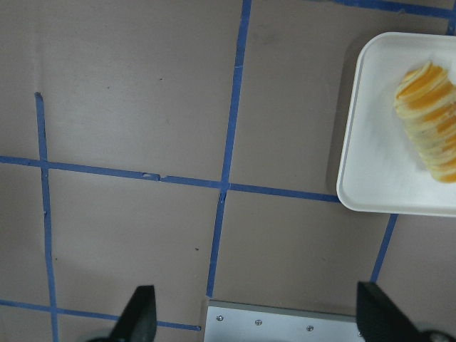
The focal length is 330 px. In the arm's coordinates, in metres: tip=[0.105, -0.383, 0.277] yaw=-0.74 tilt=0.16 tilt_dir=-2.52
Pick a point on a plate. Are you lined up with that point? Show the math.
Plate: pixel (383, 177)
Going straight down, the gripper lands at: (245, 157)
Offset right in the image ≈ 0.181 m
Offset up in the image ≈ -0.029 m
Image right, in the arm's axes = (cos(yaw), sin(yaw)) = (cos(-0.74), sin(-0.74)) = (0.738, -0.674)
Image up, in the arm's axes = (-sin(yaw), cos(yaw)) = (0.674, 0.738)
Move = offset right · image right + offset up · image up = 0.181 · (0.738, -0.674) + (-0.029) · (0.674, 0.738) = (0.114, -0.143) m
Target = tip + move = (0.105, -0.383) + (0.114, -0.143) = (0.219, -0.526) m
Length of the move = √(0.114² + (-0.143)²) = 0.183 m
Lined up (within 0.02 m)? 0.183 ≥ 0.02, so no
